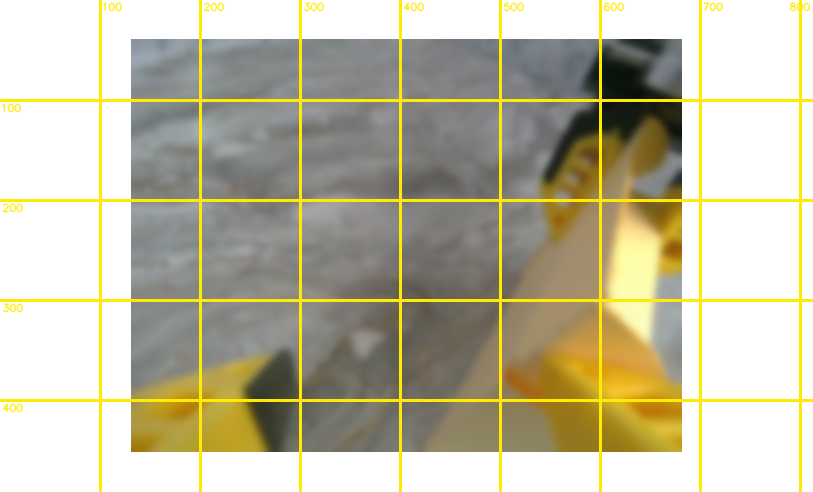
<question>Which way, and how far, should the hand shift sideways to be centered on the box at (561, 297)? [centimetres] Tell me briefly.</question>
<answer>Just about 4.4 cm to the right.</answer>
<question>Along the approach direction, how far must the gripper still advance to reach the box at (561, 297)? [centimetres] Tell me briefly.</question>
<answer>1.6 cm more.</answer>
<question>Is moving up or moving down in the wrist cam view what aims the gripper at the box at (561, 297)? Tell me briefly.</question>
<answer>Up, toward the box at (561, 297).</answer>
